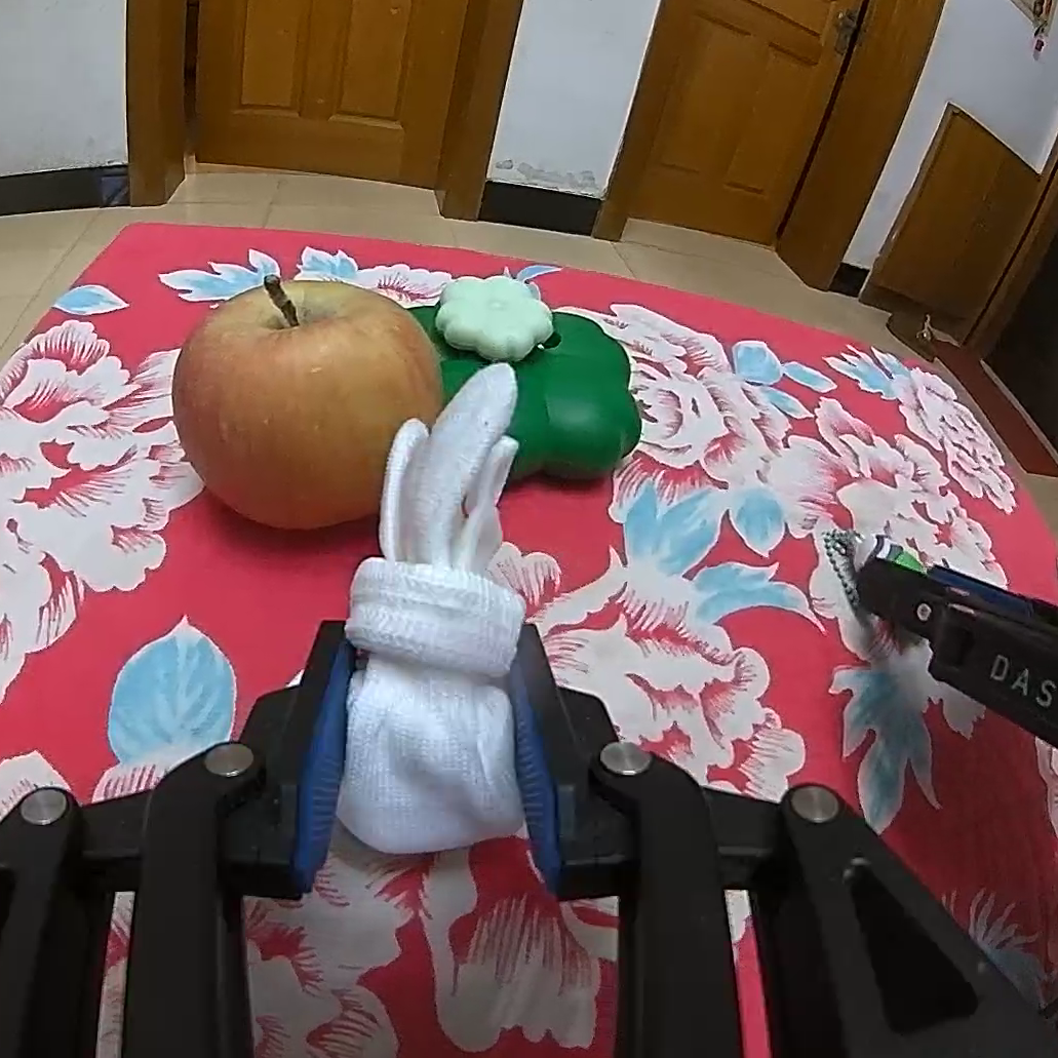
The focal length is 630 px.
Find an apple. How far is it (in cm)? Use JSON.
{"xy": [299, 381], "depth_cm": 13.7}
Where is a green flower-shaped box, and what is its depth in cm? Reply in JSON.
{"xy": [578, 423], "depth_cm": 19.4}
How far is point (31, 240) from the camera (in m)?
1.33
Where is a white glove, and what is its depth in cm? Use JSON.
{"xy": [430, 779], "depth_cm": 9.8}
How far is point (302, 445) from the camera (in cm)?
14.0
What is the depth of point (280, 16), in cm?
141.5
